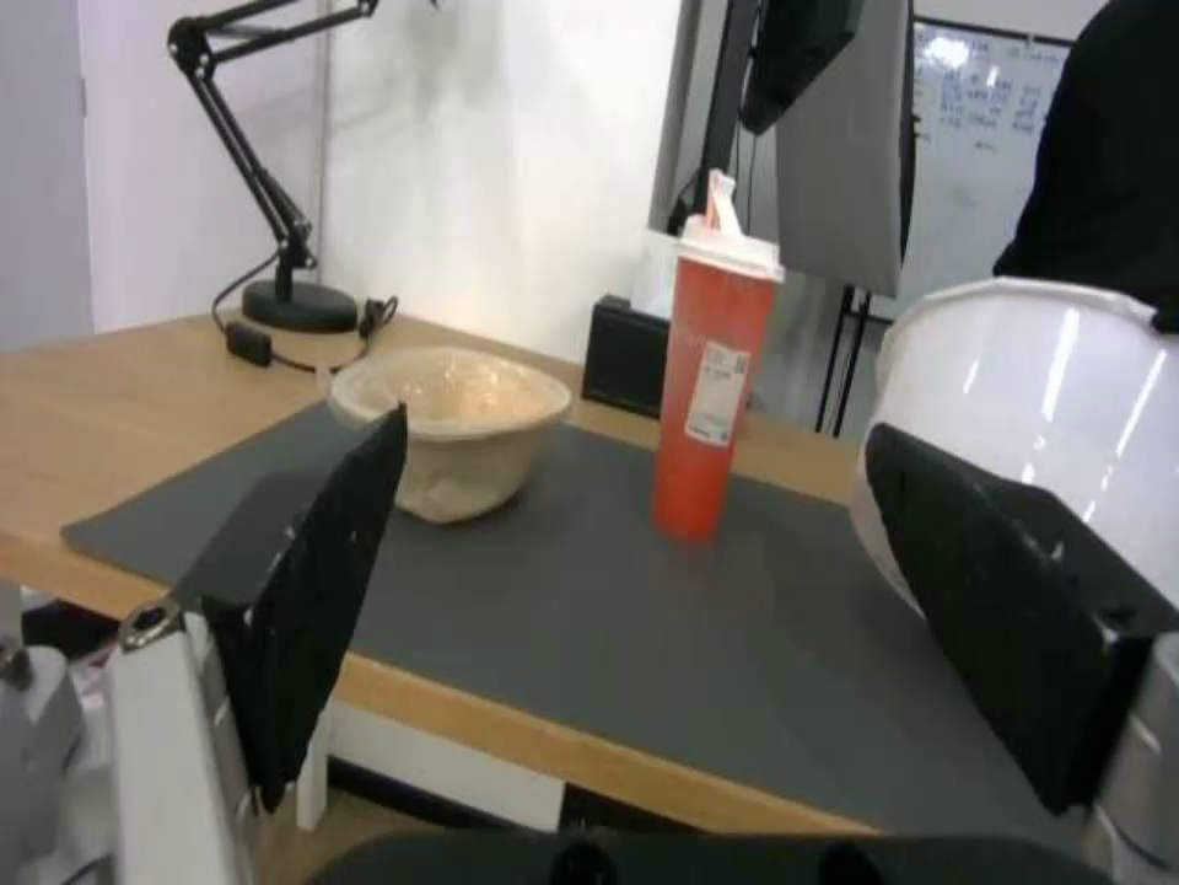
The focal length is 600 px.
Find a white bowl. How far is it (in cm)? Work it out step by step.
Pixel: (480, 446)
Edges: (332, 382), (532, 466)
Span in the image = sqrt((532 - 332)**2 + (466 - 382)**2) = 217 px
Actual span ~ 14.7 cm
Distance from the camera = focal length * actual span / span in the image = 600 * 14.7 / 217 = 40.6 cm
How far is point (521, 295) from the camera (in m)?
0.946
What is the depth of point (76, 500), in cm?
37.2
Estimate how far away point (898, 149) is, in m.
1.652
